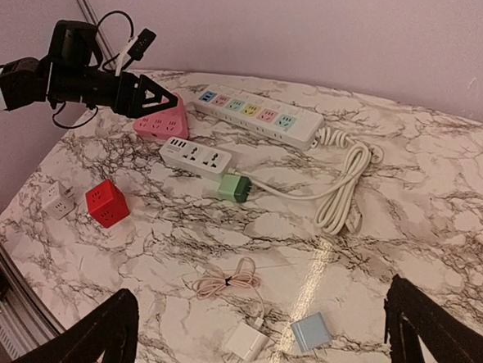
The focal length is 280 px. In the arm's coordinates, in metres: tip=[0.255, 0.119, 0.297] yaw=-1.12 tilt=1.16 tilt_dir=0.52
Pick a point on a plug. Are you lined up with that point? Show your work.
Plug: pixel (246, 342)
Spot straight below the gripper: (293, 346)
Gap right in the image ≈ -0.058 m
Gap up in the image ≈ 0.007 m
Image right, in the arm's axes = (cos(yaw), sin(yaw)) = (cos(-1.12), sin(-1.12)) = (0.436, -0.900)
Image up, in the arm's axes = (-sin(yaw), cos(yaw)) = (0.900, 0.436)
Move = gap right · image right + gap up · image up = -0.058 · (0.436, -0.900) + 0.007 · (0.900, 0.436) = (-0.019, 0.055) m
Goal = tip + move = (0.255, 0.119) + (-0.019, 0.055) = (0.236, 0.174) m
Length of the move = √((-0.019)² + 0.055²) = 0.058 m
Lined up (within 0.02 m)? 0.058 ≥ 0.02, so no
